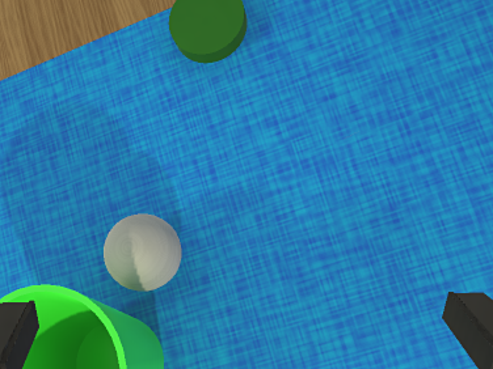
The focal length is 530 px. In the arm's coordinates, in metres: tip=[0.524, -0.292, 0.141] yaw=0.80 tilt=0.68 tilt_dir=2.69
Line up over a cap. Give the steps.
Cap: at (207, 21)
Where the gripper would land, going straight down: (298, 318)
Offset right in the image ≈ -0.043 m
Offset up in the image ≈ 0.175 m
Image right, in the arm's axes = (cos(yaw), sin(yaw)) = (cos(0.80), sin(0.80)) = (0.697, 0.717)
Image up, in the arm's axes = (-sin(yaw), cos(yaw)) = (-0.717, 0.697)
Move = offset right · image right + offset up · image up = -0.043 · (0.697, 0.717) + 0.175 · (-0.717, 0.697) = (-0.155, 0.091) m
Goal = tip + move = (0.524, -0.292) + (-0.155, 0.091) = (0.369, -0.201) m
Length of the move = √((-0.155)² + 0.091²) = 0.180 m
Lined up already (within 0.02 m)? 0.180 ≥ 0.02, so no
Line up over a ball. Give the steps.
Ball: at (142, 253)
Where the gripper would land, going straight down: (298, 318)
Offset right in the image ≈ -0.074 m
Offset up in the image ≈ 0.035 m
Image right, in the arm's axes = (cos(yaw), sin(yaw)) = (cos(0.80), sin(0.80)) = (0.697, 0.717)
Image up, in the arm's axes = (-sin(yaw), cos(yaw)) = (-0.717, 0.697)
Move = offset right · image right + offset up · image up = -0.074 · (0.697, 0.717) + 0.035 · (-0.717, 0.697) = (-0.077, -0.029) m
Goal = tip + move = (0.524, -0.292) + (-0.077, -0.029) = (0.447, -0.321) m
Length of the move = √((-0.077)² + (-0.029)²) = 0.082 m
Lined up already (within 0.02 m)? 0.082 ≥ 0.02, so no
